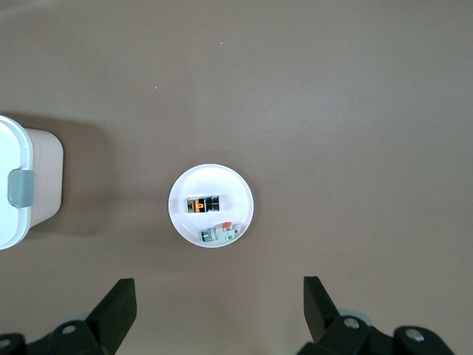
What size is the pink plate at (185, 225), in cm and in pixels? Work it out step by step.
True size ≈ 18.4 cm
Edges: (168, 205), (253, 205)
Apparent size = 253 - 168 = 85 px
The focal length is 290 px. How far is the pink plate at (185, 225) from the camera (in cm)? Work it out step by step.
Depth = focal length * true size / apparent size = 290 * 18.4 / 85 = 62.8 cm
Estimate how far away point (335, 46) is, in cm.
59.0
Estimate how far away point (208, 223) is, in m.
0.636
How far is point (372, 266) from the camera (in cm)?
63.9
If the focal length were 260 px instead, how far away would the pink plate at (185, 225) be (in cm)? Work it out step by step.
Depth = focal length * true size / apparent size = 260 * 18.4 / 85 = 56.3 cm
